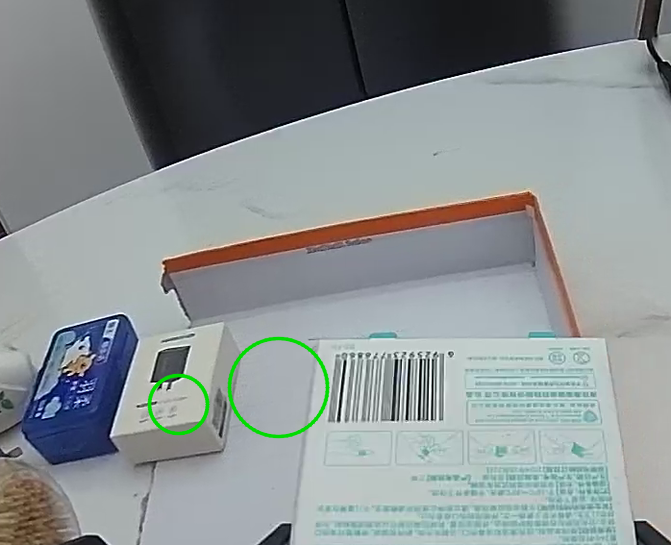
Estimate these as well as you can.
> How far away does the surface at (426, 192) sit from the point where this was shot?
approximately 52.1 cm
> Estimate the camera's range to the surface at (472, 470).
approximately 12.8 cm
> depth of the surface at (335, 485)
approximately 13.0 cm
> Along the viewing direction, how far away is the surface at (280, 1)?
approximately 132.5 cm
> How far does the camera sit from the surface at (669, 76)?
approximately 55.0 cm
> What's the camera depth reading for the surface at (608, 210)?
approximately 45.3 cm
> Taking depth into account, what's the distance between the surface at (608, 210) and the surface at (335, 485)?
approximately 37.9 cm
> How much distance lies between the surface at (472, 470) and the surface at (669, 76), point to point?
approximately 53.3 cm
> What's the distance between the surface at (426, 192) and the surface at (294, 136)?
approximately 18.2 cm
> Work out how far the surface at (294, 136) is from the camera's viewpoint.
approximately 65.4 cm
